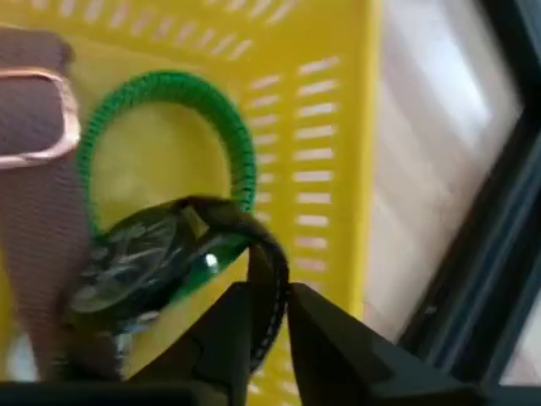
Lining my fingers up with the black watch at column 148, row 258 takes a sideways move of 2.9 cm to the left.
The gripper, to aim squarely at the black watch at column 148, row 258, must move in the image up.
